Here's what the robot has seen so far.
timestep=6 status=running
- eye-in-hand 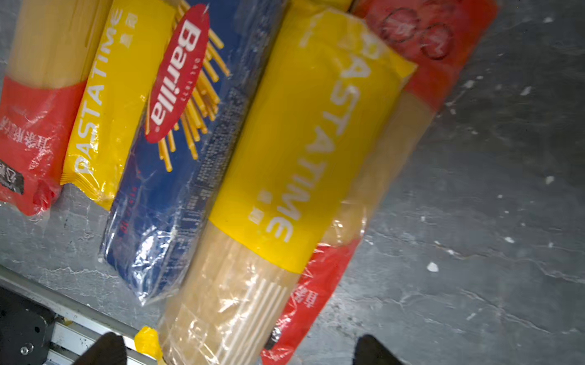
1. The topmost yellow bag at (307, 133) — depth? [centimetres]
About 17.5 centimeters.
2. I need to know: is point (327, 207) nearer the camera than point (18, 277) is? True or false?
True.
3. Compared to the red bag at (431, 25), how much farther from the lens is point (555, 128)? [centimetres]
About 4.0 centimeters.
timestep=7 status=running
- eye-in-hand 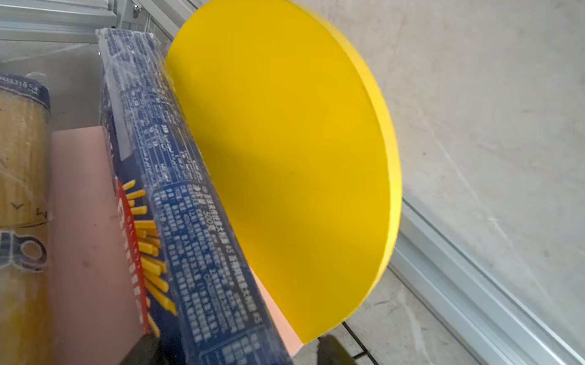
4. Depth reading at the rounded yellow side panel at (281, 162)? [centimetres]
About 15.0 centimeters.
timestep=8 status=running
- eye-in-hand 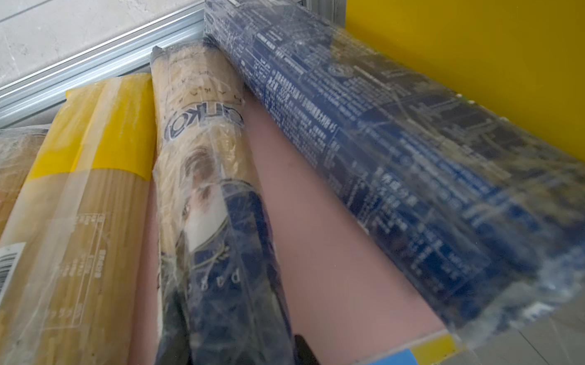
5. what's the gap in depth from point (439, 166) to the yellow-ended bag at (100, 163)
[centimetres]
About 5.4 centimeters.
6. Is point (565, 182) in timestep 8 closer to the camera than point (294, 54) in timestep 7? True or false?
True.
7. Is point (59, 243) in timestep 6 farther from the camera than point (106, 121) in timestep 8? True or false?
True.
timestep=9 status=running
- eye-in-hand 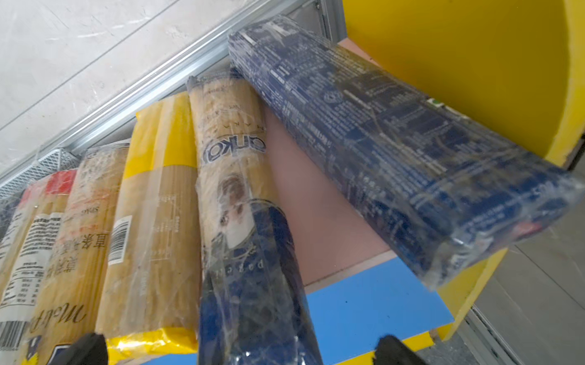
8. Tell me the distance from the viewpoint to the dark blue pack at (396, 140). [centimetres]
About 15.6 centimeters.
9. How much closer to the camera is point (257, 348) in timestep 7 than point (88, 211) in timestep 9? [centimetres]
14.6 centimeters.
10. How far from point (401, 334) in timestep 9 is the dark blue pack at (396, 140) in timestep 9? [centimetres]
About 31.5 centimeters.
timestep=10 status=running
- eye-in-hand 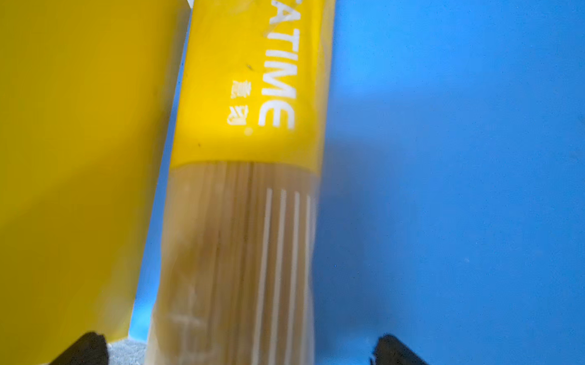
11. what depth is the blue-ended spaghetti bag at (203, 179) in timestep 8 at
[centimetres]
About 10.8 centimeters.
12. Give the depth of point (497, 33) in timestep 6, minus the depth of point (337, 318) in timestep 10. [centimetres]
9.9 centimeters.
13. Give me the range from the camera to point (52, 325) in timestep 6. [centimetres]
About 23.3 centimeters.
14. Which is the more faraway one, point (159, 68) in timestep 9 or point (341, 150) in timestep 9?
Point (159, 68) in timestep 9.
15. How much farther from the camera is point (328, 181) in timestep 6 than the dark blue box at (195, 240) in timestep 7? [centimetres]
8.6 centimeters.
